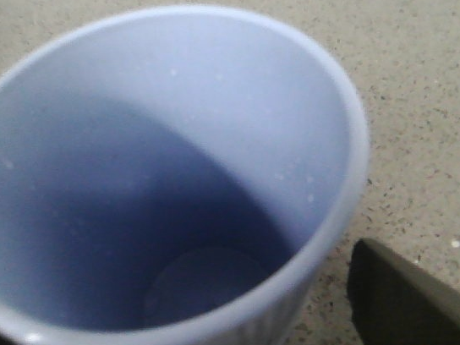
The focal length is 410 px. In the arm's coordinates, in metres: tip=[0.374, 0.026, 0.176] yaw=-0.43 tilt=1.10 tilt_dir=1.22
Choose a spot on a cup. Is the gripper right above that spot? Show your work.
Cup: pixel (146, 193)
Where the gripper would land: (230, 338)
Error right in the image ≈ -0.019 m
Error up in the image ≈ 0.032 m
Image right, in the arm's axes = (cos(yaw), sin(yaw)) = (cos(-0.43), sin(-0.43)) = (0.909, -0.417)
Image up, in the arm's axes = (-sin(yaw), cos(yaw)) = (0.417, 0.909)
Move = error right · image right + error up · image up = -0.019 · (0.909, -0.417) + 0.032 · (0.417, 0.909) = (-0.004, 0.037) m
New position = tip + move = (0.374, 0.026) + (-0.004, 0.037) = (0.370, 0.063) m
Length of the move = √((-0.004)² + 0.037²) = 0.037 m
Lined up (within 0.02 m)? 0.037 ≥ 0.02, so no
